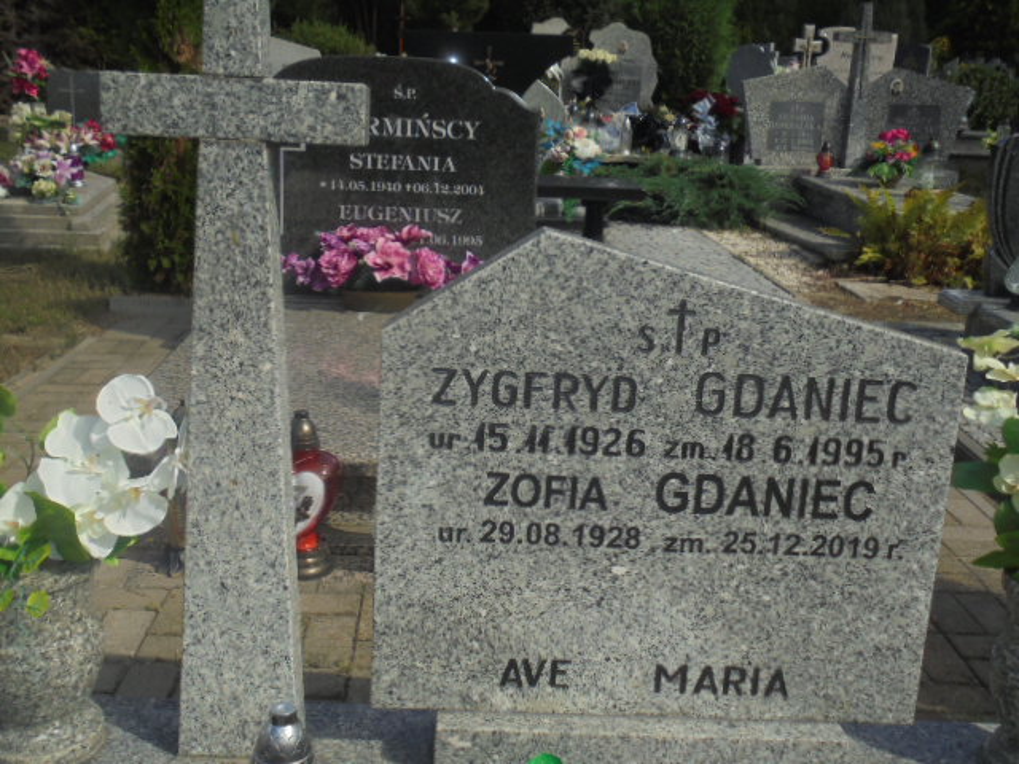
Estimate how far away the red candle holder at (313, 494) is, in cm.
253.2
